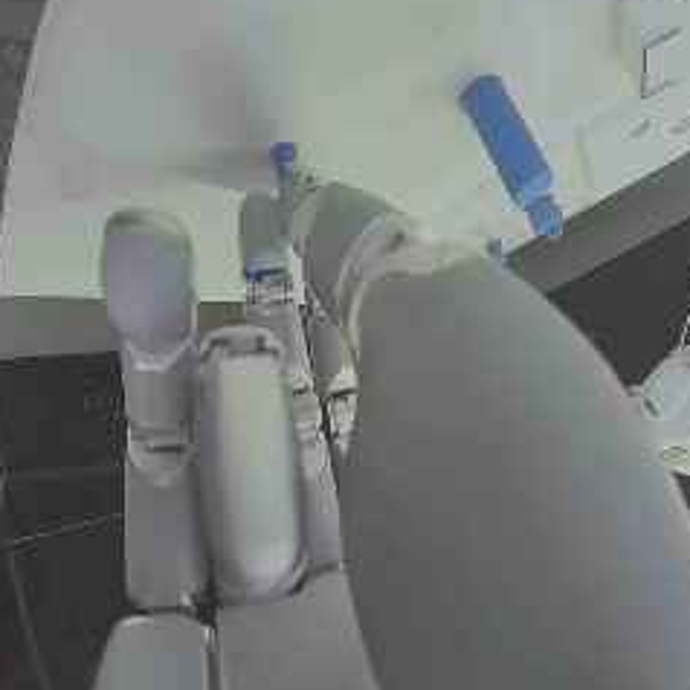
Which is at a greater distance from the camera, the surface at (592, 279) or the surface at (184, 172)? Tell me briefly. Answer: The surface at (592, 279) is the more distant one.
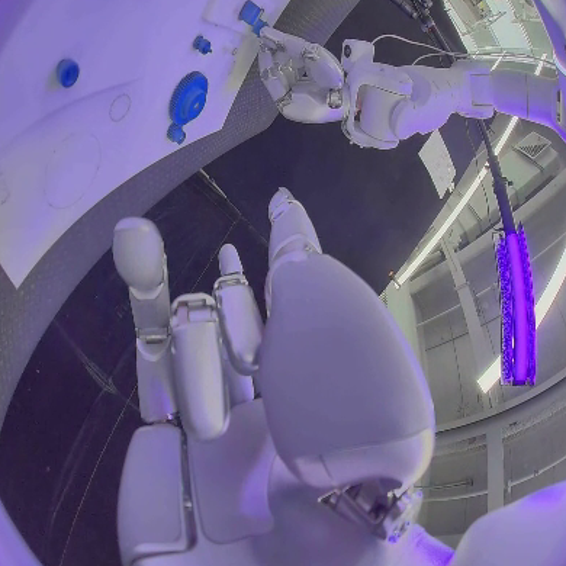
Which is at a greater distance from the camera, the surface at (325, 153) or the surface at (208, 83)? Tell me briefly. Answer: The surface at (325, 153) is the more distant one.
